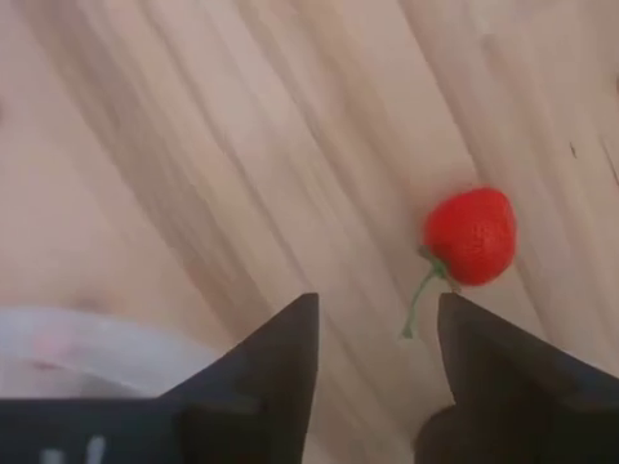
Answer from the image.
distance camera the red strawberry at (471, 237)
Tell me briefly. The red strawberry at (471, 237) sits 16.2 cm from the camera.
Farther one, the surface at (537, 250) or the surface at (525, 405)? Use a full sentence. In terms of distance to the camera, between the surface at (537, 250) and the surface at (525, 405) the larger belongs to the surface at (537, 250).
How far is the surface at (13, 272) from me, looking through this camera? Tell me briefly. The surface at (13, 272) sits 22.0 cm from the camera.
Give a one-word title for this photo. Strawberry
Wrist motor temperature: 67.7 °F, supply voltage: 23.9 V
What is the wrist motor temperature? 67.7 °F
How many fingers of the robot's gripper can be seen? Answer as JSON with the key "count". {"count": 2}
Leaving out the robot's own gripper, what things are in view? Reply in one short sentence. A red strawberry with a green stem and part of a pale, see-through container are on a wooden surface.
